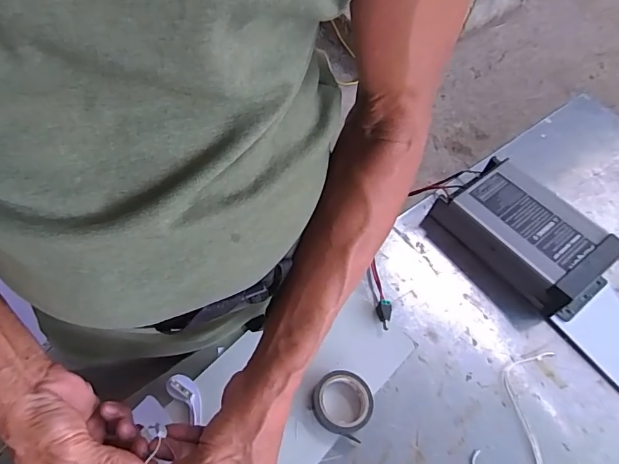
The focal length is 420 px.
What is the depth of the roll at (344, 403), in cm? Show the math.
Edge pixels: (312, 389), (371, 415)
True size ≈ 6.4 cm
Size in the image = sqrt((371 - 312)^2 + (415 - 389)^2) = 64 px
Depth = focal length * true size / size in the image = 420 * 6.4 / 64 = 42.0 cm
